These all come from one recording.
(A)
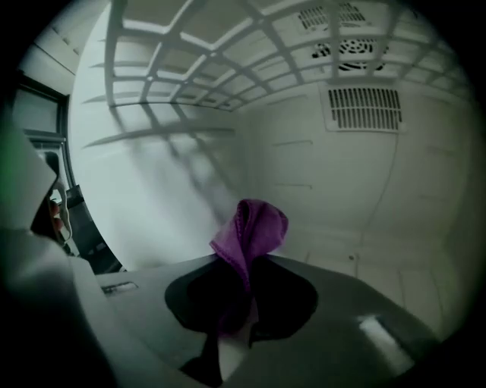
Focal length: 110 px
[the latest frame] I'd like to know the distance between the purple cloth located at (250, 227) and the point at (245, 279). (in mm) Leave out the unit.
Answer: 43
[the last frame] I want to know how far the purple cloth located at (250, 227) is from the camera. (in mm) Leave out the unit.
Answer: 96
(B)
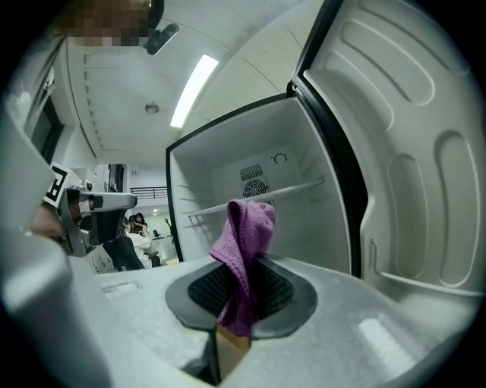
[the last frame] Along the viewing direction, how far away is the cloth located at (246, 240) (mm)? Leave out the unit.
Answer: 91
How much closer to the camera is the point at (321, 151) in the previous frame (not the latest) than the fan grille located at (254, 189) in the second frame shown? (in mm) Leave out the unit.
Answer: 306
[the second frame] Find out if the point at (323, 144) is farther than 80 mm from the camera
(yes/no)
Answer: Yes
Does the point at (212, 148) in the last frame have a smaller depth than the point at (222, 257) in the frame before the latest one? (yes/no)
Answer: No
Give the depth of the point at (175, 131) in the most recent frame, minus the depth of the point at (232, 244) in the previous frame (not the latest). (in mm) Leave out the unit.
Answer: 1927
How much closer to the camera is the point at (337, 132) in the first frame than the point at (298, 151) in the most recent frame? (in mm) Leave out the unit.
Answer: 217
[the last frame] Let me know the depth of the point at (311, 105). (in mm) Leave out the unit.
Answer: 156
